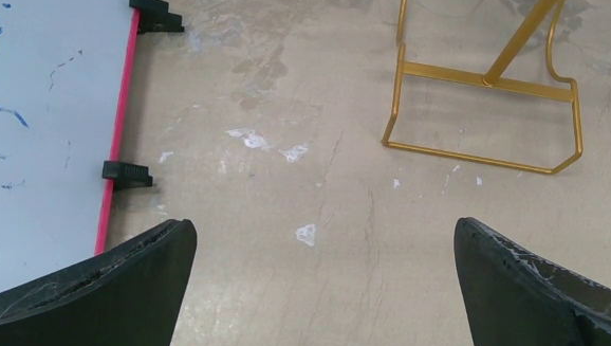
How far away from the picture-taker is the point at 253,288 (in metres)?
0.347

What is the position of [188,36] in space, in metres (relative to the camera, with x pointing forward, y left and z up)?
(0.425, 0.107, 0.126)

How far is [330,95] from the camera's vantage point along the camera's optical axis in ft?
1.323

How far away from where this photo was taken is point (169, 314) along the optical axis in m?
0.134

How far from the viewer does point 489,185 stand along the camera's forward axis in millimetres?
373

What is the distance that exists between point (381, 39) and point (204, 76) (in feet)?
0.549

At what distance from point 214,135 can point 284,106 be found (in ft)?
0.215

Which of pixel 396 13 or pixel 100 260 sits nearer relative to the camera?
pixel 100 260

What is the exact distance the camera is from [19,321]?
0.075 m

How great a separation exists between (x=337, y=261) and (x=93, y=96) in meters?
0.222

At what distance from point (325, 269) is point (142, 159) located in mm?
173

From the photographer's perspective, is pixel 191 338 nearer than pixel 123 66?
Yes

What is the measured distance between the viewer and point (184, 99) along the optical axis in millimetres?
402

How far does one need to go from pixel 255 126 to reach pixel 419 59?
16.6 centimetres

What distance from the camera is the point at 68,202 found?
0.323m

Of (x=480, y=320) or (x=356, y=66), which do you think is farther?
(x=356, y=66)

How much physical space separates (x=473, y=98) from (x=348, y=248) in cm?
18.0

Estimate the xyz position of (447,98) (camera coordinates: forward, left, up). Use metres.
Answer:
(0.402, -0.130, 0.067)

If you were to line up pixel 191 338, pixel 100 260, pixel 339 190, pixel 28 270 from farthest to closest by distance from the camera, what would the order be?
pixel 339 190 > pixel 191 338 > pixel 28 270 > pixel 100 260

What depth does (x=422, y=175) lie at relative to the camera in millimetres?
377

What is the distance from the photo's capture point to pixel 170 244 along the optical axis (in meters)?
0.133

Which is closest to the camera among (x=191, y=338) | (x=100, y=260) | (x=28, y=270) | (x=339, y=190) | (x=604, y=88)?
(x=100, y=260)

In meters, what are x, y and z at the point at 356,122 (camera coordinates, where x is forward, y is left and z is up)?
(0.394, -0.045, 0.044)
